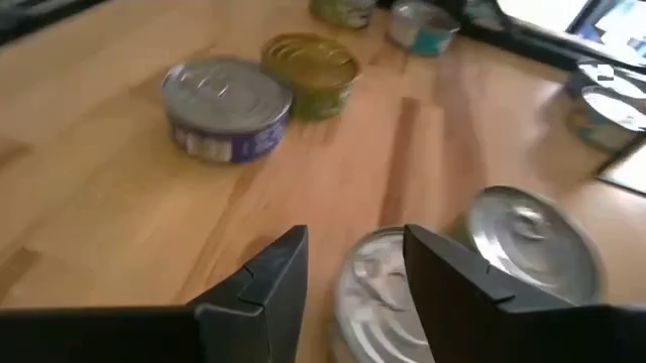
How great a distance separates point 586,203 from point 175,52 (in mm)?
395

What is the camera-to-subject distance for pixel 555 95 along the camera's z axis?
0.42m

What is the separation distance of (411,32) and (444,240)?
14.47 inches

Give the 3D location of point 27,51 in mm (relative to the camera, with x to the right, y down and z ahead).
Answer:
(-238, -103, 257)

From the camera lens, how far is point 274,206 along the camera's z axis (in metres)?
0.21

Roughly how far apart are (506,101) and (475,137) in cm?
10.2

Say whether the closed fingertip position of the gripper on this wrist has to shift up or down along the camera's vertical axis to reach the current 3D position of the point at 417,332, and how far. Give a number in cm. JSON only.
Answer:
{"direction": "down", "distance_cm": 5.8}

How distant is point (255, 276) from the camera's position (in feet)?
0.23

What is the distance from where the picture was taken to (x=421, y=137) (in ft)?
0.98

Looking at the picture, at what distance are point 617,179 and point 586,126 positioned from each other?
0.221 feet

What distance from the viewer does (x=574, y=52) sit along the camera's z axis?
49.6 centimetres

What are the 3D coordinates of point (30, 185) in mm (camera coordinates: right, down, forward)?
(-171, 2, 186)

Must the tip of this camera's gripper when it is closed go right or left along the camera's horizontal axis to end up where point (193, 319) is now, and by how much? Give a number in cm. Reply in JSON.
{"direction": "left", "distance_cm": 2.5}

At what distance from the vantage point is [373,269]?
18.5 centimetres

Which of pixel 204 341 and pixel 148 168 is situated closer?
pixel 204 341

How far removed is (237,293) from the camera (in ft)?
0.20

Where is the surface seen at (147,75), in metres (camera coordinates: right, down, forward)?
(-0.151, -0.089, 0.271)

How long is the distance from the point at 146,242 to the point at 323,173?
0.396 feet

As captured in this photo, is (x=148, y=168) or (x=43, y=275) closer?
(x=43, y=275)

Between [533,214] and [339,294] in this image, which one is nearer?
[339,294]

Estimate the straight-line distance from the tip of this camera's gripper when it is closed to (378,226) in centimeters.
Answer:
11.5

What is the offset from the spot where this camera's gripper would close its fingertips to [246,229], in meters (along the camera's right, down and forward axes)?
(-0.061, 0.010, 0.089)

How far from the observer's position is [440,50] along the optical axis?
1.355 feet

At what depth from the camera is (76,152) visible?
0.21 m

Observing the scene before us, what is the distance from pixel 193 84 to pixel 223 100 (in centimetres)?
2.5

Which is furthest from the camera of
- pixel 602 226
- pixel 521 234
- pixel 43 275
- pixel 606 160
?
pixel 606 160

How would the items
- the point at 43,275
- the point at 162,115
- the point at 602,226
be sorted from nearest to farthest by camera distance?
the point at 43,275 < the point at 162,115 < the point at 602,226
